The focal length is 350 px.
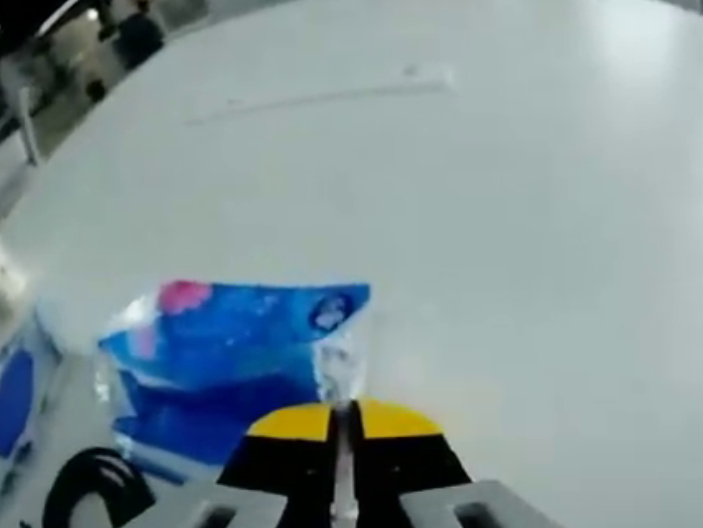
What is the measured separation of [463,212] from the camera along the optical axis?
0.19 metres

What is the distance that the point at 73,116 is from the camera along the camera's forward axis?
298.5 centimetres

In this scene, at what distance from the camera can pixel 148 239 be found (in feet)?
0.78

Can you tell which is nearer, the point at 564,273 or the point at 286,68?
the point at 564,273

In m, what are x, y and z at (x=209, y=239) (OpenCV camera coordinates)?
(-0.095, -0.016, 0.222)

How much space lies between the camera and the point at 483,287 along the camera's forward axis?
0.527 ft

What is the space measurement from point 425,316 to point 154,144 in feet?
1.16

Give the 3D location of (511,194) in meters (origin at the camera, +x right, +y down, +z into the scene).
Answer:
(0.094, -0.039, 0.188)

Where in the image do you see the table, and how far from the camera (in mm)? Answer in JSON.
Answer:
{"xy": [581, 235], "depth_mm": 162}

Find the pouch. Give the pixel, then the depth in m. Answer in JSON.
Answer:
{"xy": [220, 363], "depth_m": 0.144}

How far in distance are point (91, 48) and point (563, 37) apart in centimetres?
442.7

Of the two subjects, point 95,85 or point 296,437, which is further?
point 95,85

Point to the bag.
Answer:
[2,409]

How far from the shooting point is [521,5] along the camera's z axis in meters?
0.39

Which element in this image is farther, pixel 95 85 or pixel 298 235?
pixel 95 85

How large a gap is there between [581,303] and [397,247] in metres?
0.10

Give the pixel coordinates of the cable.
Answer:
(81, 512)

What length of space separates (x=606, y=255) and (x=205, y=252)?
0.24 meters

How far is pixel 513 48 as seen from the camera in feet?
0.98

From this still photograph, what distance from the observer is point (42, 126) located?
2.74m

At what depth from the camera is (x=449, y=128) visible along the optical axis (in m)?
0.23
